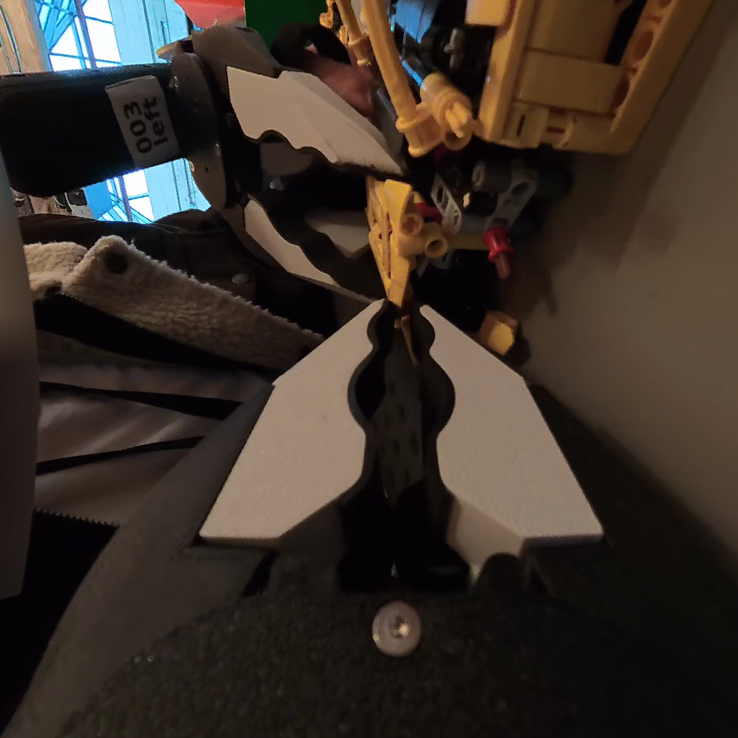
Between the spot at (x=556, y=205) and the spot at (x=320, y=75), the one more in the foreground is the spot at (x=556, y=205).
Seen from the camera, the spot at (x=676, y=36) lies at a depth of 0.067 metres.
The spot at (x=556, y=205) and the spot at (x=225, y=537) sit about 0.113 metres from each other.
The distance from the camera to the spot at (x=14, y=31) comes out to 3.886 metres.
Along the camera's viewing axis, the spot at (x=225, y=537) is 0.068 metres out.
